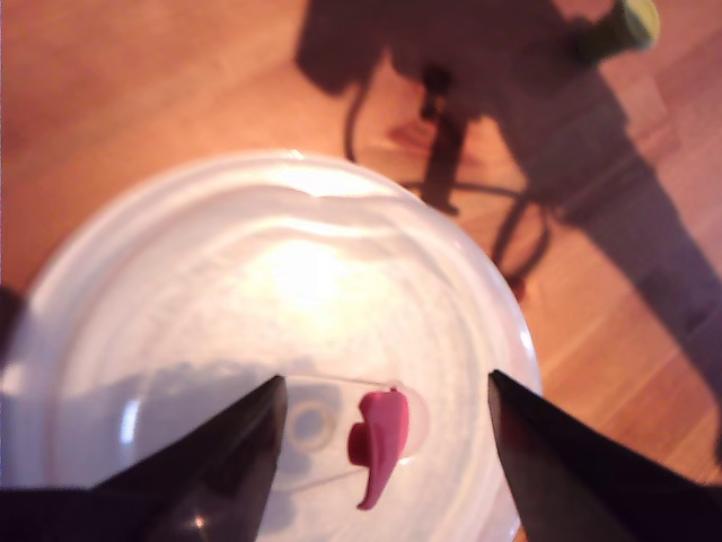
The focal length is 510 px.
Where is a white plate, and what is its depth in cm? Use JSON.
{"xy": [221, 277], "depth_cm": 19.5}
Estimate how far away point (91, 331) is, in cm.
17.9
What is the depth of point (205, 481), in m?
0.086
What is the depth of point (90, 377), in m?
0.180
